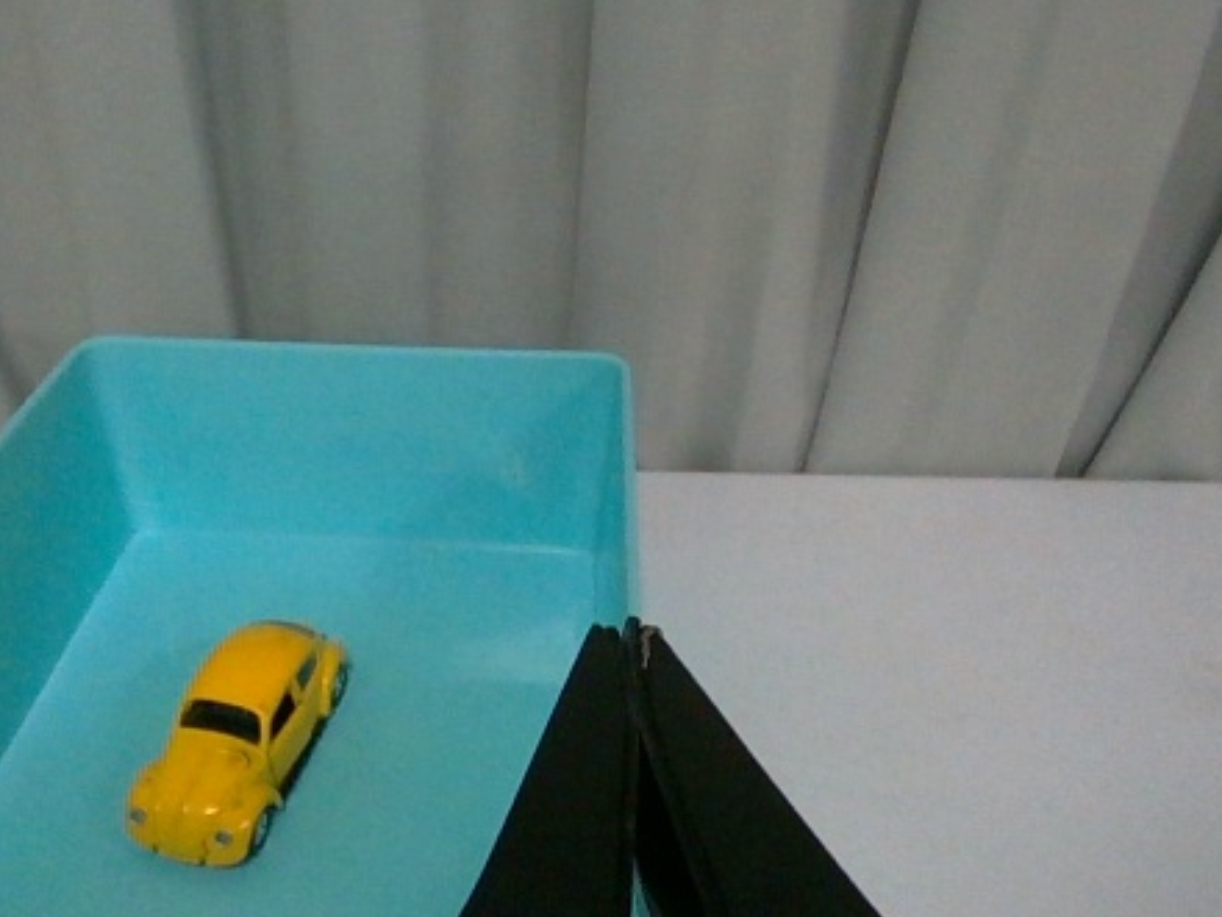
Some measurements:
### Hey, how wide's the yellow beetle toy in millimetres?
45 millimetres

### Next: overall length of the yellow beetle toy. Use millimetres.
91 millimetres

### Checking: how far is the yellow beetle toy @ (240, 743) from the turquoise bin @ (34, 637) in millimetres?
118 millimetres

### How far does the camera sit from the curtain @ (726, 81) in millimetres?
456 millimetres

